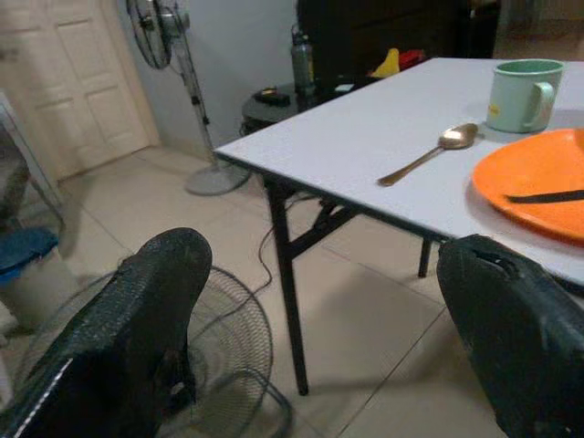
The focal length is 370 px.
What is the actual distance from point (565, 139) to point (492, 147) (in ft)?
0.244

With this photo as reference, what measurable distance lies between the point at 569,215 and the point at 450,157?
160 millimetres

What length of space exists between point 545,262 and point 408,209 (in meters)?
0.126

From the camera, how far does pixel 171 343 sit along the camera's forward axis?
0.246 ft

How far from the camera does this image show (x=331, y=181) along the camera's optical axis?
1.471 ft

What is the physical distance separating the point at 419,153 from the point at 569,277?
24.3cm

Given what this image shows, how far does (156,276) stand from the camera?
72 millimetres

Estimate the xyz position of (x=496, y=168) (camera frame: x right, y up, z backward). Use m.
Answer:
(0.213, 0.053, -0.395)

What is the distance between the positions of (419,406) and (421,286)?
14.81 inches

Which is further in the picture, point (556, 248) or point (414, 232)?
point (414, 232)

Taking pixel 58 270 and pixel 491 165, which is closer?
pixel 491 165

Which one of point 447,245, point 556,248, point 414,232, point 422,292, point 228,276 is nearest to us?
point 447,245

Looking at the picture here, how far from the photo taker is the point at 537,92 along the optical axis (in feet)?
1.491

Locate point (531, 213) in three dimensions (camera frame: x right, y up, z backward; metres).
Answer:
(0.204, 0.004, -0.323)

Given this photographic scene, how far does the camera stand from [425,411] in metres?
0.854

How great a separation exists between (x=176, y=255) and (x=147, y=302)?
0.017 m

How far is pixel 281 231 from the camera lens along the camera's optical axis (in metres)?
0.650

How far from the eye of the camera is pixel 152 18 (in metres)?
1.451

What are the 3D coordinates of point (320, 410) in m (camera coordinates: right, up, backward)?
(0.059, -0.461, -0.896)

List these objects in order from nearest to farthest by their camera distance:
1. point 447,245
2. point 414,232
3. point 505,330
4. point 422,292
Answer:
point 505,330
point 447,245
point 414,232
point 422,292

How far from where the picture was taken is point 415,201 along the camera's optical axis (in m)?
0.387

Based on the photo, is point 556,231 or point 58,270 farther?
point 58,270

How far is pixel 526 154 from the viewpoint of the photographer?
1.355 ft
